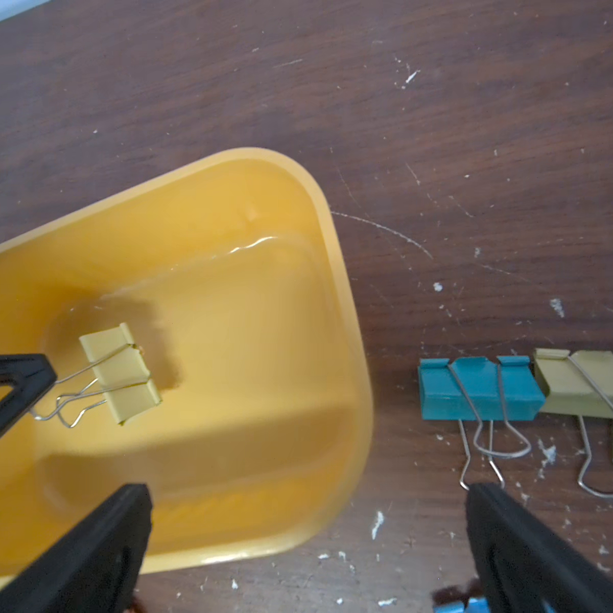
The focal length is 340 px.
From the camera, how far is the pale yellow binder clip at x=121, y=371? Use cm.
The pale yellow binder clip at x=121, y=371 sits 21.8 cm from the camera.
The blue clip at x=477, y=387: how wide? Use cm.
A gripper closing on the blue clip at x=477, y=387 needs an opening of about 3.0 cm.
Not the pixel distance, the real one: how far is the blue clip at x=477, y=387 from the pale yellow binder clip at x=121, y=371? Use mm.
The vector from the blue clip at x=477, y=387 to the pale yellow binder clip at x=121, y=371 has a length of 204 mm.
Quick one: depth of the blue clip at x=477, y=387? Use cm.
In this image, the depth of the blue clip at x=477, y=387 is roughly 16.7 cm.
